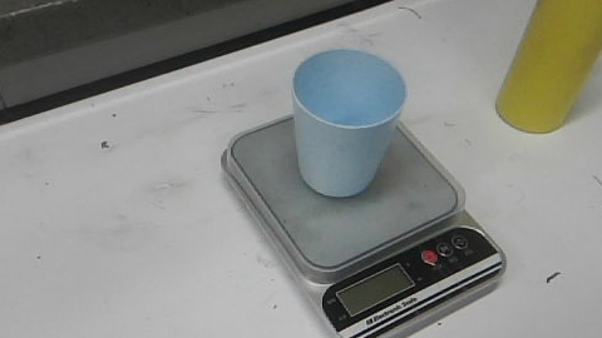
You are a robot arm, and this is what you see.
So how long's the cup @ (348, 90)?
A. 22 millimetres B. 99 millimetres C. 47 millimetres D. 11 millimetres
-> B.
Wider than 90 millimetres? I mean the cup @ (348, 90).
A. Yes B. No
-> B.
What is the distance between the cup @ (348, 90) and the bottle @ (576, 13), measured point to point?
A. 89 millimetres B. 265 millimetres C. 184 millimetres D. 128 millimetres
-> C.
